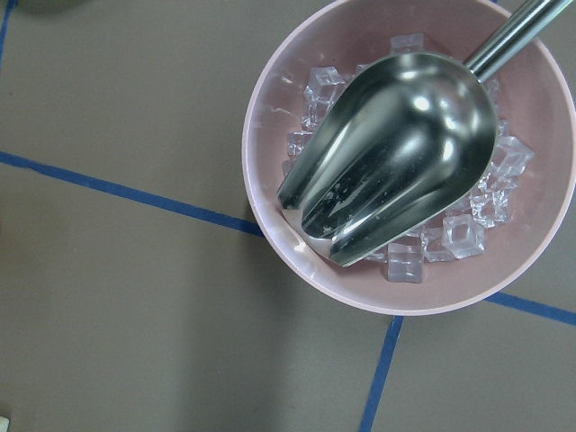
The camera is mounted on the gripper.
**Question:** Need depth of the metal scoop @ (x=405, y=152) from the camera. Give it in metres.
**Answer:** 0.255 m.

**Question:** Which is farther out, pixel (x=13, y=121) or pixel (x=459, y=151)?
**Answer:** Pixel (x=13, y=121).

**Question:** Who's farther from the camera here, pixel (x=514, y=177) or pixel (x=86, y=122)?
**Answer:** Pixel (x=86, y=122).

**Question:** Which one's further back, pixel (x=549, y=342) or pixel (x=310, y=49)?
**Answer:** Pixel (x=549, y=342).

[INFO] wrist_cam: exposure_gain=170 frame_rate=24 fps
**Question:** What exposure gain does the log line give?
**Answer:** 170

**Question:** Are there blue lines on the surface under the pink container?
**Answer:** Yes, there are.

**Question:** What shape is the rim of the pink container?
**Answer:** Round

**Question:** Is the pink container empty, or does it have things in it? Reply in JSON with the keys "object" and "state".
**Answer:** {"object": "pink container", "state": "has things in it"}

